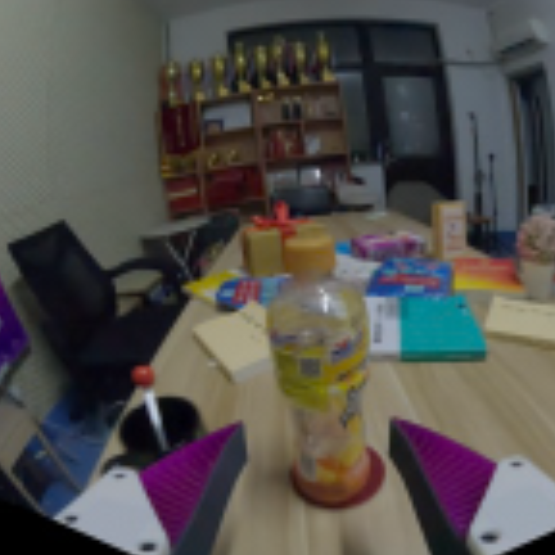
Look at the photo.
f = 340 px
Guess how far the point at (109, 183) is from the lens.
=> 216.0cm
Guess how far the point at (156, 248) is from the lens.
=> 287.2cm
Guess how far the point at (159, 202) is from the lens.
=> 306.9cm
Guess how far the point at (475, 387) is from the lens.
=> 35.4cm
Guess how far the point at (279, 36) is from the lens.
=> 270.5cm
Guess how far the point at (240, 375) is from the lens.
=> 46.5cm
